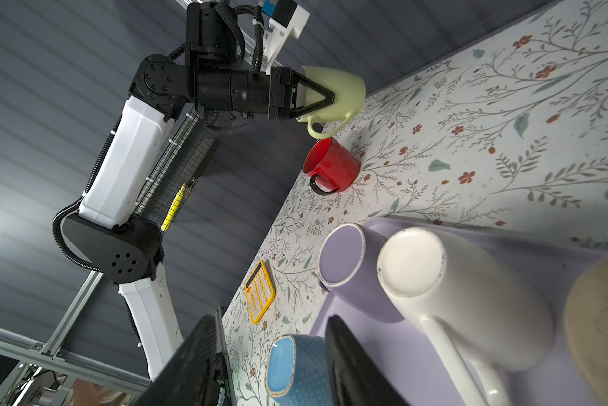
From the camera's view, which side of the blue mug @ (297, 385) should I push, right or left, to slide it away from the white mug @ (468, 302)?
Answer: right
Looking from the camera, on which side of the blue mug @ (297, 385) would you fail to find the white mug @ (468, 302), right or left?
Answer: left
